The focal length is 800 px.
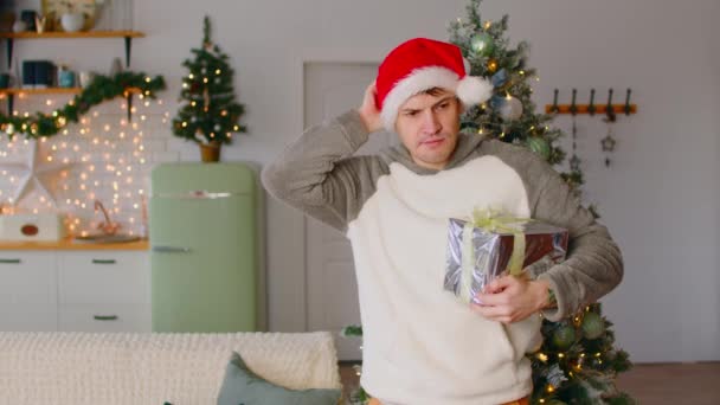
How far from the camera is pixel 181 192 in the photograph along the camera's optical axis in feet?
16.3

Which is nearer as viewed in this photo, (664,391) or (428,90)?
(428,90)

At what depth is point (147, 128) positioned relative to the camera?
5508 mm

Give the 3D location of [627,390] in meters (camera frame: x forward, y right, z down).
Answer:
(5.05, 1.69, 1.19)

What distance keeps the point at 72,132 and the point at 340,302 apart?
7.27 feet

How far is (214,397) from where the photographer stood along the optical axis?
274 centimetres

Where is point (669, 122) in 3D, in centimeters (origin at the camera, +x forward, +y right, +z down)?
(558, 217, -56)

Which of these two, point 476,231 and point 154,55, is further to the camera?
point 154,55

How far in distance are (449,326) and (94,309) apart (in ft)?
13.5

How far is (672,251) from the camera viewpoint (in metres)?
5.64

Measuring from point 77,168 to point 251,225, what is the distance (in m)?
1.42

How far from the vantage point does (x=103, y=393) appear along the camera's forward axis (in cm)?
279

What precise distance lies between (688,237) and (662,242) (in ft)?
0.63

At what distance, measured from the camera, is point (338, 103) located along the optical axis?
5527mm

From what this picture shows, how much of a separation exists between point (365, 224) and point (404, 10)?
159 inches

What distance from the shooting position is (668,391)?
5.05 meters

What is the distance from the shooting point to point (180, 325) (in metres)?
5.07

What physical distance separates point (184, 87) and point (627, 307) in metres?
3.41

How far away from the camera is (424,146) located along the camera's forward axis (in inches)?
63.2

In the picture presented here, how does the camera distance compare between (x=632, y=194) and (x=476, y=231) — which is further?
(x=632, y=194)

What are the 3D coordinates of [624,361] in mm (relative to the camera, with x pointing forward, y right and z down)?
(3029, 1006, 606)
